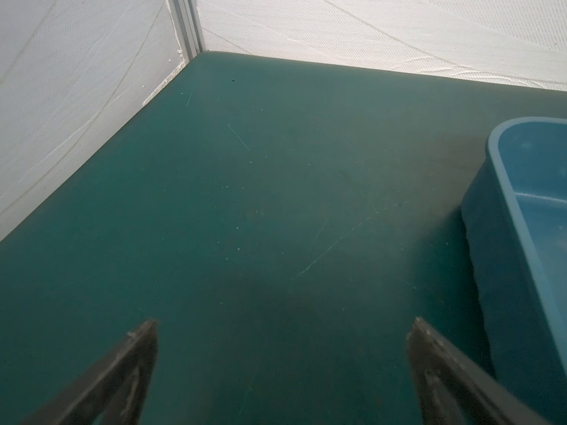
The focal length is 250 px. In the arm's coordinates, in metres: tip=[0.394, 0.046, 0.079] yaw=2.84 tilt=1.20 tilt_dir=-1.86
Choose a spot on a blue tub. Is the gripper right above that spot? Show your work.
Blue tub: at (554, 205)
Spot straight below the gripper: (282, 374)
Offset right in the picture ≈ 0.224 m
Offset up in the picture ≈ 0.102 m
Picture right, in the arm's axes = (cos(yaw), sin(yaw)) = (cos(2.84), sin(2.84)) = (-0.955, 0.297)
Picture up, in the arm's axes = (-sin(yaw), cos(yaw)) = (-0.297, -0.955)
Move = offset right × picture right + offset up × picture up = 0.224 × (-0.955, 0.297) + 0.102 × (-0.297, -0.955) = (-0.244, -0.031) m
Target = tip + move = (0.394, 0.046) + (-0.244, -0.031) = (0.150, 0.015) m
Distance to move = √((-0.244)² + (-0.031)²) = 0.246 m
Lined up (within 0.02 m)? 0.246 ≥ 0.02, so no
